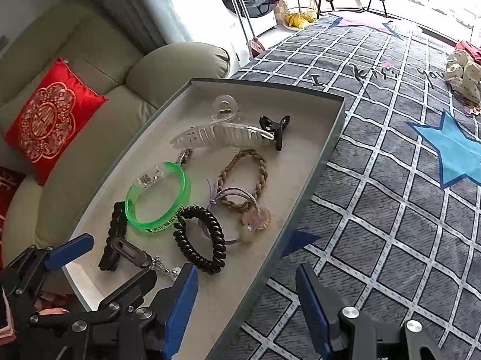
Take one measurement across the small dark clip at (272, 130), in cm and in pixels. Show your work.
Physical size ≈ 2.2 cm
Endpoints: (260, 127), (283, 133)
Apparent size = √((283 − 260)² + (133 − 127)²) = 24 px
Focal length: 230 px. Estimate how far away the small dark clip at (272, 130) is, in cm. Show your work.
Depth = focal length × physical size / apparent size = 230 × 2.2 / 24 = 21.1 cm
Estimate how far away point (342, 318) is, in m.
0.071
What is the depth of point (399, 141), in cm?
18.9
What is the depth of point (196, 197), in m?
0.213
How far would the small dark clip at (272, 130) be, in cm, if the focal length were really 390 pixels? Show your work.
Depth = focal length × physical size / apparent size = 390 × 2.2 / 24 = 35.8 cm
